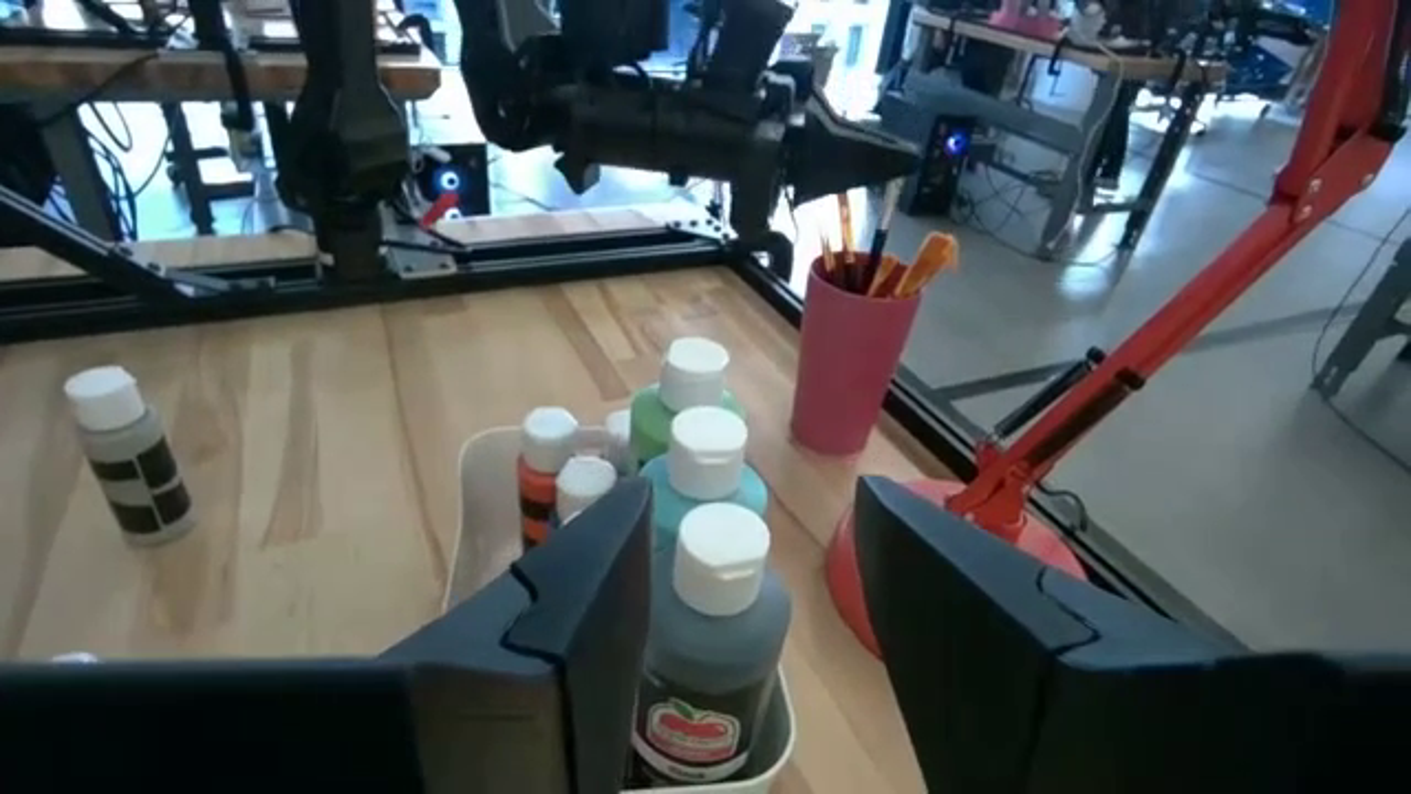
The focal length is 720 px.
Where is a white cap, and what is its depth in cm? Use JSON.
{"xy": [722, 543], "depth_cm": 20.8}
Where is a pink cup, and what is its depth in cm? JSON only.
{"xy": [854, 331], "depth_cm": 46.3}
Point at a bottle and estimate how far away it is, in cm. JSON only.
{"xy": [120, 422], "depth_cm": 35.0}
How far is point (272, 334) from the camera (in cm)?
58.2
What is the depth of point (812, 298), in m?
0.47
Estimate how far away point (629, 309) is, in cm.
67.7
